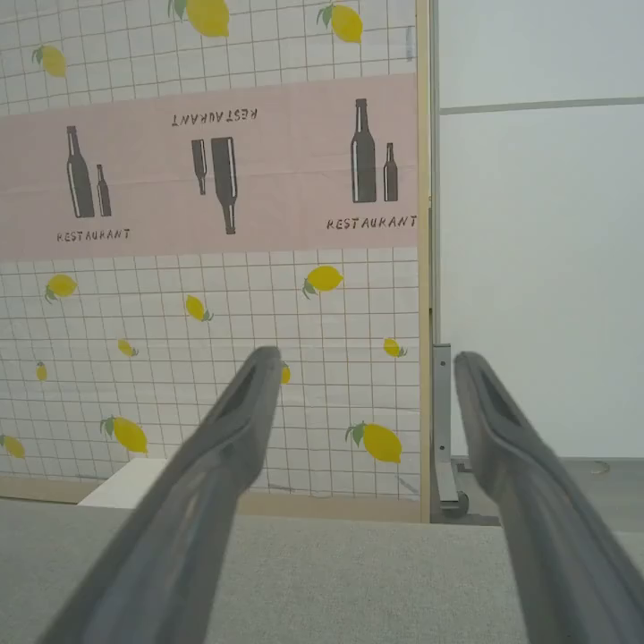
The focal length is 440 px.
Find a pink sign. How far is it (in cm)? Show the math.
Position in the image: (261, 168)
Edge pixels: (142, 99), (150, 254)
Size in pixels = sqrt((150 - 142)^2 + (254 - 99)^2) = 155 px
True size ≈ 30.7 cm
Distance from the camera = focal length * true size / size in pixels = 440 * 30.7 / 155 = 87.1 cm
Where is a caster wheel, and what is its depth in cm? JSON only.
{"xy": [455, 511], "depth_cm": 94.3}
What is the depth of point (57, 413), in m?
1.064
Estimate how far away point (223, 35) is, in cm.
82.7
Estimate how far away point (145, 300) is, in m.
0.958
